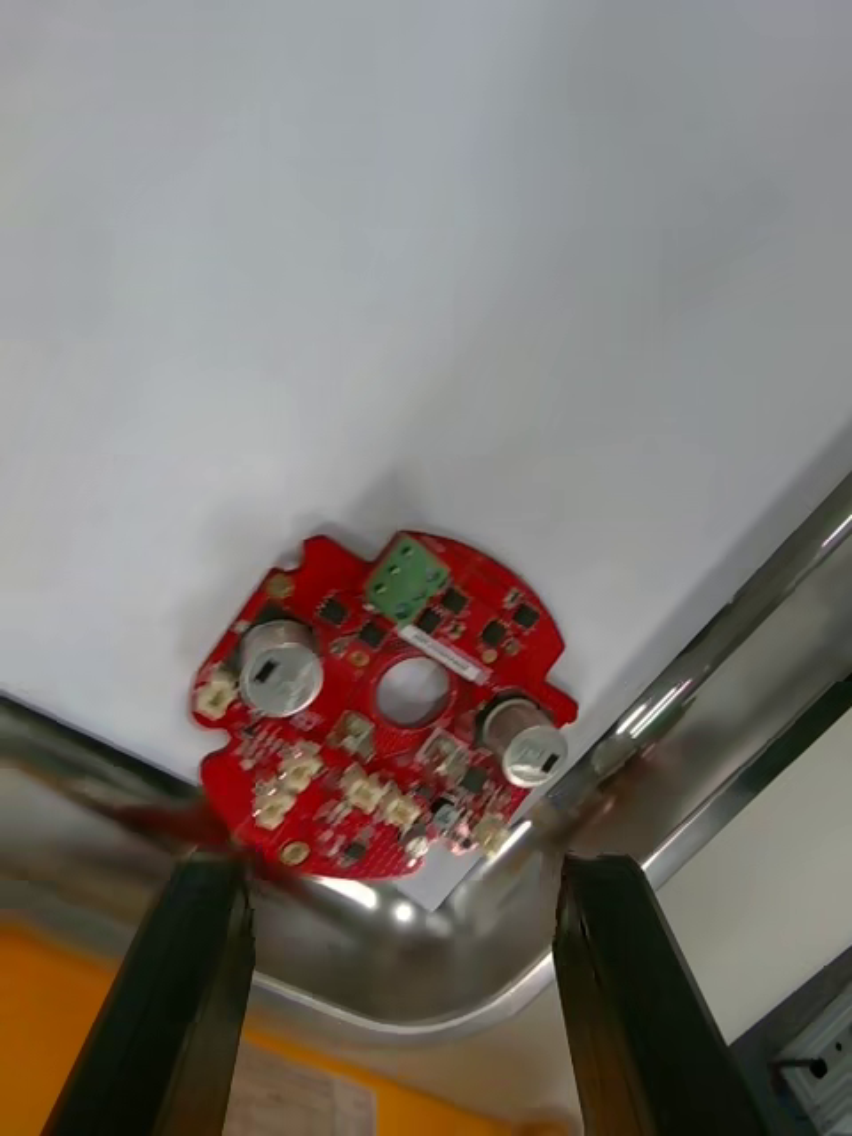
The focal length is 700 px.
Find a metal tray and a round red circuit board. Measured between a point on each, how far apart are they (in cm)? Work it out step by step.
Metal tray: at (709, 691), depth: about 17.9 cm
Round red circuit board: at (394, 703), depth: about 17.1 cm
Offset in the image plane: about 8.1 cm
Depth offset = 17.9 - 17.1 = 0.8 cm
Total distance = sqrt(offset in the image plane^2 + depth offset^2) = sqrt(8.1^2 + 0.8^2) = 8.1 cm
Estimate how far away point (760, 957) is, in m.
0.246
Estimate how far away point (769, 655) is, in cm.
17.2
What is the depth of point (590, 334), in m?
0.150
